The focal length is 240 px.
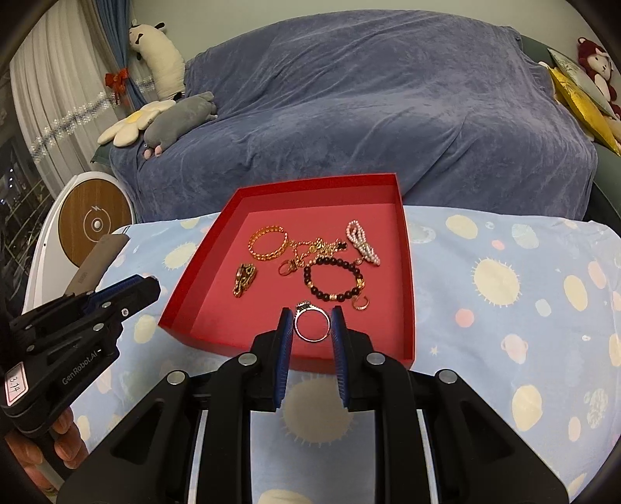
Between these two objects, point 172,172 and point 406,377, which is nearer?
point 406,377

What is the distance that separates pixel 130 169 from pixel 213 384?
1.326 meters

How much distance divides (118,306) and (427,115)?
31.86 inches

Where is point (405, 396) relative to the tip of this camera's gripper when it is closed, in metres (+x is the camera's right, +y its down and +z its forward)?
(0.026, 0.006, -0.073)

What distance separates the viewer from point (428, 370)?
170 mm

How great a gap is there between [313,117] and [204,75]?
1.022m

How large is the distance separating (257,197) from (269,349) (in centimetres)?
30.9

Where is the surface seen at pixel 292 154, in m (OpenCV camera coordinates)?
(-0.060, -0.309, 0.719)

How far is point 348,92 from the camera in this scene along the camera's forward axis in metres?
0.816

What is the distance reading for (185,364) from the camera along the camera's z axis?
217 mm

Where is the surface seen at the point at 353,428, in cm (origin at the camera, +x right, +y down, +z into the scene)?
(3.5, 14.3, 15.2)

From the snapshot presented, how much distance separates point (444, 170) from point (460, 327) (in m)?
0.593

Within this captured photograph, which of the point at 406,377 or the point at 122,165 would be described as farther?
the point at 122,165

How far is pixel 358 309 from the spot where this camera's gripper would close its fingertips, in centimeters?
10.8

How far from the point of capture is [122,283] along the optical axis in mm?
131

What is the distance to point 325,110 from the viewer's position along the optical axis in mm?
711

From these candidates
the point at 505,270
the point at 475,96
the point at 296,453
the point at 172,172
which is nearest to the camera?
the point at 296,453

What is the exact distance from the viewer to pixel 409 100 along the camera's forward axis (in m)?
0.666

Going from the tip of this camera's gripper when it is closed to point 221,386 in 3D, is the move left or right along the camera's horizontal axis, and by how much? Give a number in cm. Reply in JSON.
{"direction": "left", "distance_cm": 2.9}

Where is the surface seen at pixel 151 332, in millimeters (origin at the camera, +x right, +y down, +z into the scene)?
(-214, 109, 255)

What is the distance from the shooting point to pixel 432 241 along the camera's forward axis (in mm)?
267

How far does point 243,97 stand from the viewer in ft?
3.362

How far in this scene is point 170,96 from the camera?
1.218 meters

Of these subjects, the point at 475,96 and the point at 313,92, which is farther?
the point at 313,92

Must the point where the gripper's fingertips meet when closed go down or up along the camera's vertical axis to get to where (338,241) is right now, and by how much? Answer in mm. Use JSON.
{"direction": "up", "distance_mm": 49}

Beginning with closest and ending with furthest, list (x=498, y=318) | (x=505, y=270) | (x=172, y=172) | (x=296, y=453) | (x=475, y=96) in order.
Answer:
1. (x=296, y=453)
2. (x=498, y=318)
3. (x=505, y=270)
4. (x=475, y=96)
5. (x=172, y=172)

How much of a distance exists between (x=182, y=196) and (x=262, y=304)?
88.4 centimetres
